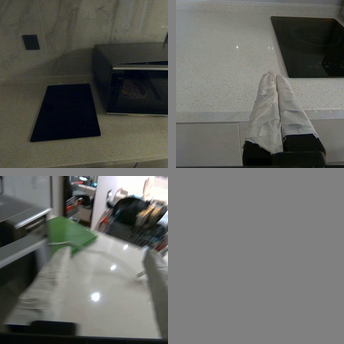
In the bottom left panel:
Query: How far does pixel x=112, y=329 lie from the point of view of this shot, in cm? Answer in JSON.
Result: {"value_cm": 44.9}
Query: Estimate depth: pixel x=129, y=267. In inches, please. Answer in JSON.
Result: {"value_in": 26.4}
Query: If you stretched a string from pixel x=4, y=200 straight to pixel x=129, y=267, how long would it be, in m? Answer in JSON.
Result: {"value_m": 0.529}
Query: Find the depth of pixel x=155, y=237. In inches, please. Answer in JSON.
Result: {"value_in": 45.1}
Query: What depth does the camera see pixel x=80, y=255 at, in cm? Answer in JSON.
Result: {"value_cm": 71.3}
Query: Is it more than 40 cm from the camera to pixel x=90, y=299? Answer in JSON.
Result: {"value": true}
